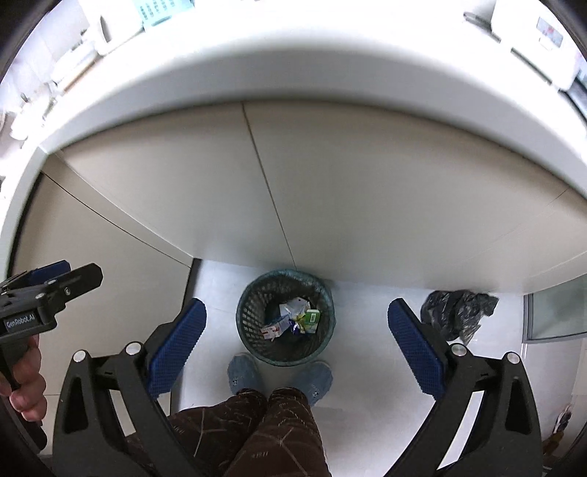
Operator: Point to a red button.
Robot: not in view
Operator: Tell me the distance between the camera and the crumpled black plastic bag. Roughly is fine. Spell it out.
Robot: twenty-five inches
